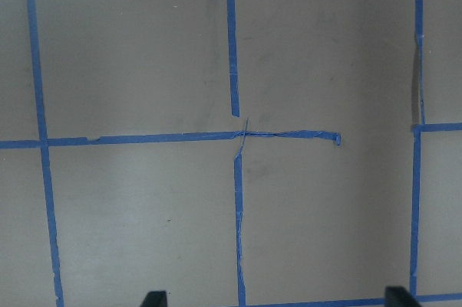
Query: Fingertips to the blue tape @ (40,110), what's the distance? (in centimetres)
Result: 41.1 centimetres
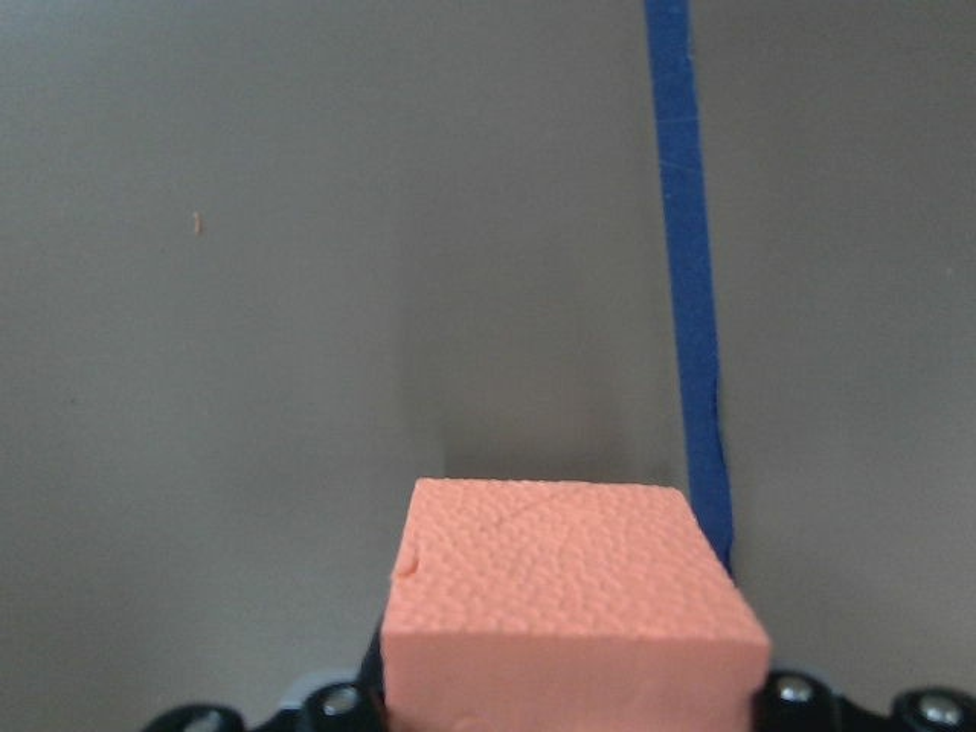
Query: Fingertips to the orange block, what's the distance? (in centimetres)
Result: 4.3 centimetres
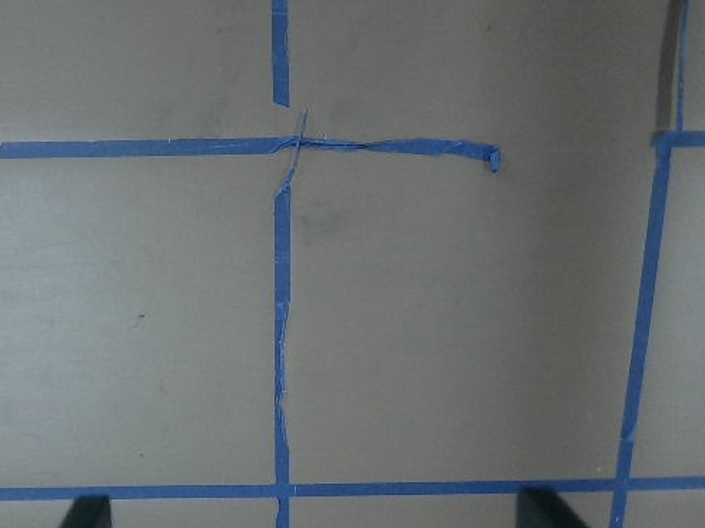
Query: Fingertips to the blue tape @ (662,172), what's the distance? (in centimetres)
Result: 36.8 centimetres
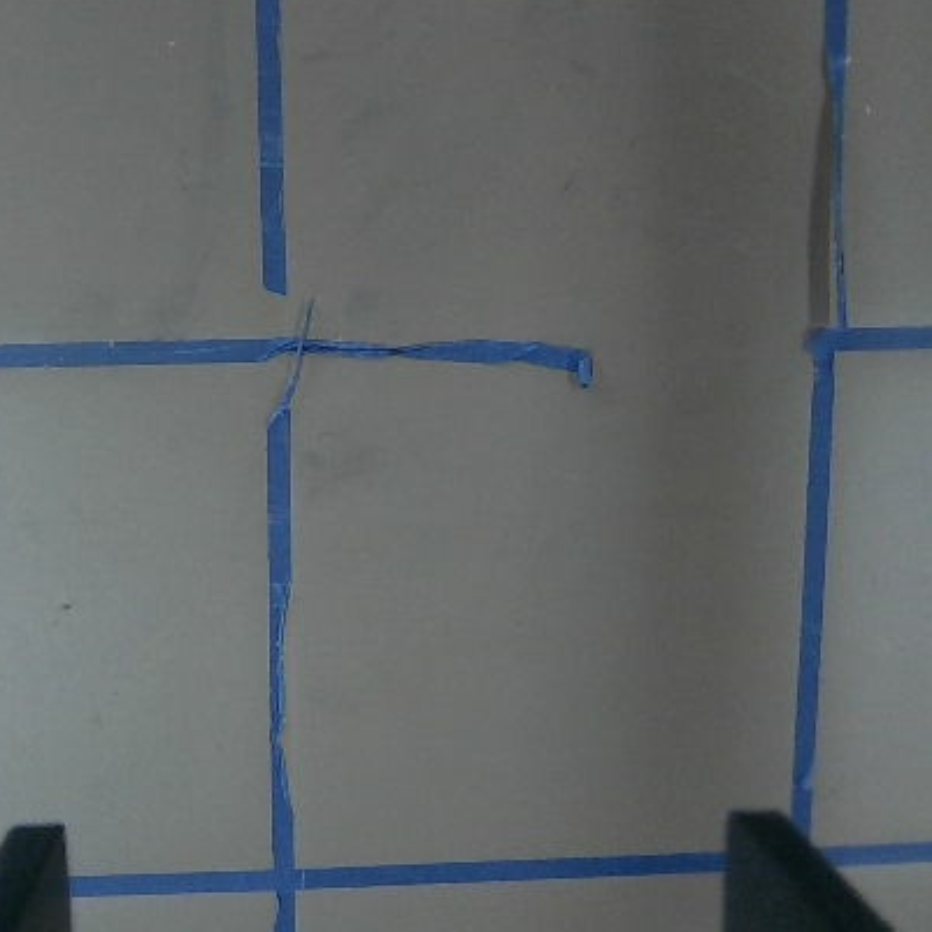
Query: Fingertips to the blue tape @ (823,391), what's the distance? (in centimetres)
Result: 38.4 centimetres
